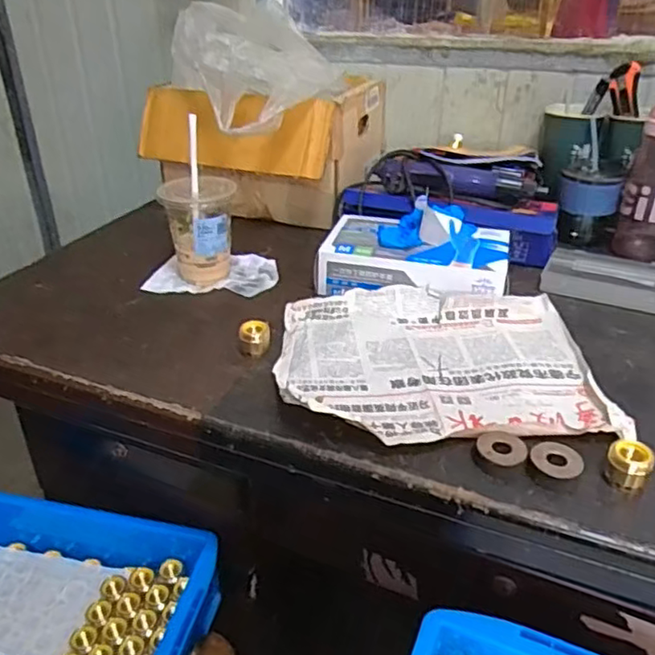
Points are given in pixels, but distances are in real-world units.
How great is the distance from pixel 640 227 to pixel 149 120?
28.77 inches

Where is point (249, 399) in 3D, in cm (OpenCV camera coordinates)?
(-7.6, 6.9, 60.0)

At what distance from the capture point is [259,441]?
0.550 m

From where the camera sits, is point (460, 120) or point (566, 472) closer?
point (566, 472)

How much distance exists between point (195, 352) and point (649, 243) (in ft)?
2.063

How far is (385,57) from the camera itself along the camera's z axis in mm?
1006

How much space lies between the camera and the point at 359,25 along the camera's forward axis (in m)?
1.031

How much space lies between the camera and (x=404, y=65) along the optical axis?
100.0 cm

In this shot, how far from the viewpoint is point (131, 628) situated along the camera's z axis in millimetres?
671

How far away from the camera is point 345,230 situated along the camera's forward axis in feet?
2.558

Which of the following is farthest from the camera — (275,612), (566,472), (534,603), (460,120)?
(460,120)

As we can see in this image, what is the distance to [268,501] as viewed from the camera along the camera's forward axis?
71.4cm

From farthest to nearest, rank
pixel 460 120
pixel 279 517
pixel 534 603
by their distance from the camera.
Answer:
pixel 460 120, pixel 279 517, pixel 534 603

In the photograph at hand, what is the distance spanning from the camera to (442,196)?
0.835 meters

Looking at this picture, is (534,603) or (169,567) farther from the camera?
(169,567)

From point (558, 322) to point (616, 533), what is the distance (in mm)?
285

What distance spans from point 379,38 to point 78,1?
1.937 ft

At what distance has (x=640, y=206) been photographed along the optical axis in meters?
0.816

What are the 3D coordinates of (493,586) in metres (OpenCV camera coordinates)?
(0.165, 0.258, 0.627)

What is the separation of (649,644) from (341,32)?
936mm

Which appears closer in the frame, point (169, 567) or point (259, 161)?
point (169, 567)

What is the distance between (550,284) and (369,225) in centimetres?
23.5

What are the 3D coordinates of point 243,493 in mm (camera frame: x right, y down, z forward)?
(-97, 192, 713)
